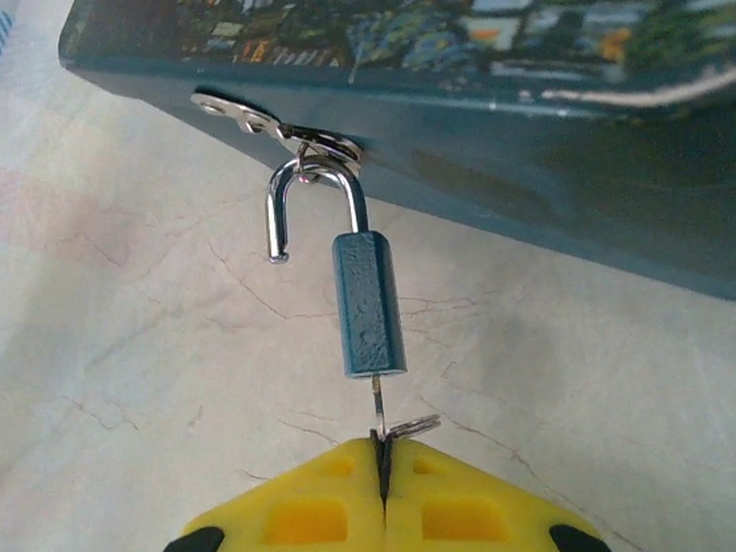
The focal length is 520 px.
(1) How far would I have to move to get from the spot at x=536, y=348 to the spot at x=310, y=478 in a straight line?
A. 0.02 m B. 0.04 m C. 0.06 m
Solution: C
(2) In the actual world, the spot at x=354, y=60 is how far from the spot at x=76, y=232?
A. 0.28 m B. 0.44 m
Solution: A
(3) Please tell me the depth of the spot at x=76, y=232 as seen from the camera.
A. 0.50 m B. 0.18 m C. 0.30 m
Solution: C
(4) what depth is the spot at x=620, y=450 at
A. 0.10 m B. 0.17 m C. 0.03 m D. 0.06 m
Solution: A
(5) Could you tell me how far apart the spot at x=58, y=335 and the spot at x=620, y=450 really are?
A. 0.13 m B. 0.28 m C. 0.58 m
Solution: B
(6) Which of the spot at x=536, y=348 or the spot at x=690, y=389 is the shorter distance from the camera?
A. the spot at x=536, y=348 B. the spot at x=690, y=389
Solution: B
